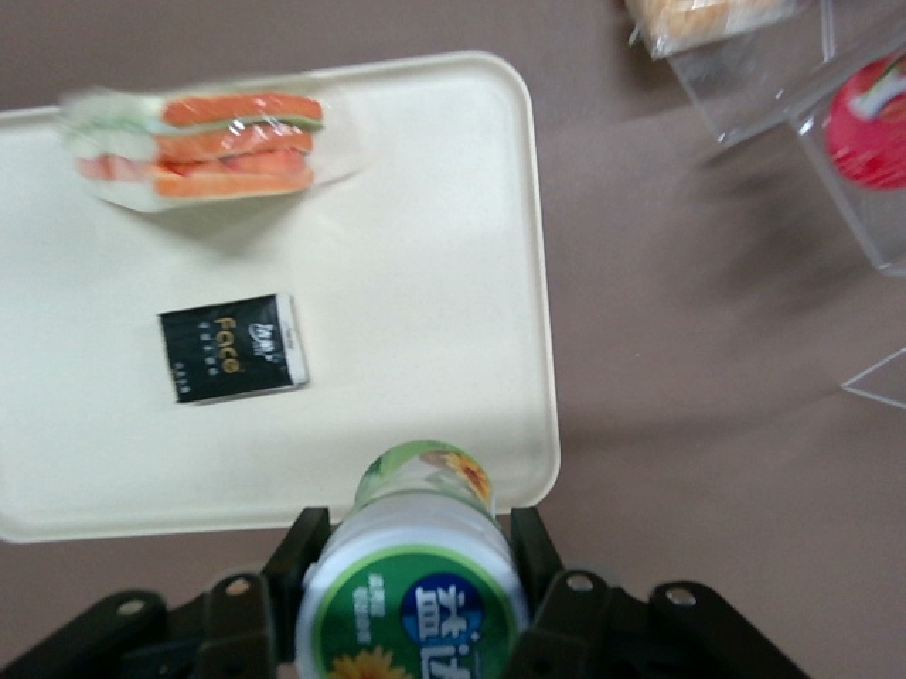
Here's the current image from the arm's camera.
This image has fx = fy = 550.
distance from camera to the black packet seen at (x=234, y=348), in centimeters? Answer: 31.0 centimeters, roughly.
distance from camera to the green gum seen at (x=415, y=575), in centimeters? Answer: 11.7 centimeters, roughly.
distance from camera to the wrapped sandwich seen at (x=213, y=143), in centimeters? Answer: 25.1 centimeters, roughly.
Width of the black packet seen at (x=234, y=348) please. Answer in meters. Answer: Maybe 0.074 meters.
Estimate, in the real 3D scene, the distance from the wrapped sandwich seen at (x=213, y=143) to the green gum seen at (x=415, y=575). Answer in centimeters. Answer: approx 22.2 centimeters
